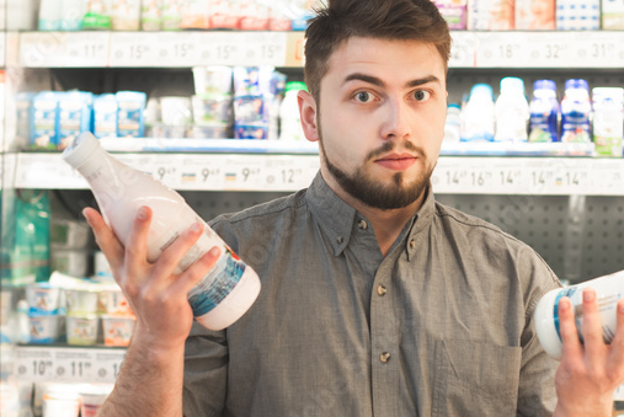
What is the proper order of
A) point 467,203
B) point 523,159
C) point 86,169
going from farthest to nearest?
1. point 467,203
2. point 523,159
3. point 86,169

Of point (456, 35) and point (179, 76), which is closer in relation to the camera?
point (456, 35)

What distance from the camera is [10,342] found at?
270cm

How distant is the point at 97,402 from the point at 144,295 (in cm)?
178

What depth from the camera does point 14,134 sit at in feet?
8.93

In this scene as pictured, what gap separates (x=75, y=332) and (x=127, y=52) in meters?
0.83

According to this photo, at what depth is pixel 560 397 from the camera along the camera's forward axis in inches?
45.9

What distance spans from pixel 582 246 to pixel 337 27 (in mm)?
1673

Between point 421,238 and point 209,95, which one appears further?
point 209,95

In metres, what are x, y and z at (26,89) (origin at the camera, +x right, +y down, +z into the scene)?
(-0.83, -0.35, 2.77)

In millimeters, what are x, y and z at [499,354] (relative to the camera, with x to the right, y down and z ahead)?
(287, 225, 1374)

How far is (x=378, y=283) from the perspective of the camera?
1394 millimetres

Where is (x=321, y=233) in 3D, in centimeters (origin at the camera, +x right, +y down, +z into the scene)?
(2, 4, 146)

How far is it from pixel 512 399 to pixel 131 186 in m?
0.65

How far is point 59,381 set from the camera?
8.51 ft

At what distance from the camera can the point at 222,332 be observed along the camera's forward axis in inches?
55.5

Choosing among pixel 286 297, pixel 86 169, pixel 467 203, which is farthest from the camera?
pixel 467 203

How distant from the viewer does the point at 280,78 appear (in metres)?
2.67

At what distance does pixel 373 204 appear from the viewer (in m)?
1.36

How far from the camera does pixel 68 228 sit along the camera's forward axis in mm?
2961

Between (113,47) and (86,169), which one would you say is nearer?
(86,169)

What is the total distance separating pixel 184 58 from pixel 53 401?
1103 millimetres

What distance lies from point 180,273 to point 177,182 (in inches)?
53.1
